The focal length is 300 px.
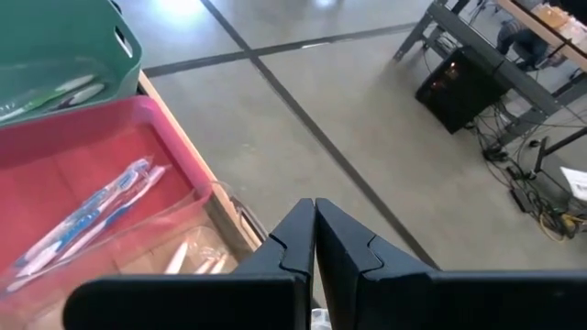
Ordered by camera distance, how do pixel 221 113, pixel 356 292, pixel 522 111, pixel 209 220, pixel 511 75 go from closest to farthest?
pixel 356 292
pixel 209 220
pixel 221 113
pixel 511 75
pixel 522 111

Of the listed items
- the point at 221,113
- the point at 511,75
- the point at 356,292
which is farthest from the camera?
the point at 511,75

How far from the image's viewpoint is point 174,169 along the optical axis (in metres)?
0.448

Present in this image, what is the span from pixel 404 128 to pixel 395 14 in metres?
1.802

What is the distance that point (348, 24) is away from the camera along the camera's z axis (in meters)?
2.766

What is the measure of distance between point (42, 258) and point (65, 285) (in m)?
0.038

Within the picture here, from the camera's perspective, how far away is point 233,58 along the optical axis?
1.949m

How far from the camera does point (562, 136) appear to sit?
2.631 m

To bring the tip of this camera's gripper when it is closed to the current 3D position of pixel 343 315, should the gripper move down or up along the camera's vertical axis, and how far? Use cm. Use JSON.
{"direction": "down", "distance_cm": 2.0}

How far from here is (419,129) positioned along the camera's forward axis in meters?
2.249

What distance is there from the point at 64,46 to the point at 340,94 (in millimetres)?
1830

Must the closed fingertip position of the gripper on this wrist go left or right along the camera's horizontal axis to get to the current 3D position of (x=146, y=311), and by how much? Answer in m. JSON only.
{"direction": "left", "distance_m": 0.028}

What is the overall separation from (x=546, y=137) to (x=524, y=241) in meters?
1.192

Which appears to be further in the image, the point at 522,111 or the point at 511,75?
the point at 522,111

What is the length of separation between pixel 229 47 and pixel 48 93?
1693 mm

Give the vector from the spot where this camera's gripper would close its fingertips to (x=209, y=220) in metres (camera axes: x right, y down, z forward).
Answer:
(-0.127, 0.063, 0.315)

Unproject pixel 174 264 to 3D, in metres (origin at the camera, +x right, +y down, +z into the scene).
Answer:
(-0.146, 0.126, 0.370)

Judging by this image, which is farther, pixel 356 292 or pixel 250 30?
pixel 250 30

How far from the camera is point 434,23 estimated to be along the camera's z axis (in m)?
2.623

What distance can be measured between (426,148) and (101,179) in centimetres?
214.2

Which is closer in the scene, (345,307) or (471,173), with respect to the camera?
(345,307)

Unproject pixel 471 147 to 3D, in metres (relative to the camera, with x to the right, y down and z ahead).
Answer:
(1.430, -0.125, 2.363)

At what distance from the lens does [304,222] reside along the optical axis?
0.274 ft

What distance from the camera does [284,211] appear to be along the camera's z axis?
57.59 inches

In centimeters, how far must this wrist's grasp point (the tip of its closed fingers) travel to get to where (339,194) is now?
156.0

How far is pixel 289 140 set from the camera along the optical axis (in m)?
1.723

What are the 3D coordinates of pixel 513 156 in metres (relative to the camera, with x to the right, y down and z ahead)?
(1.841, -0.055, 2.466)
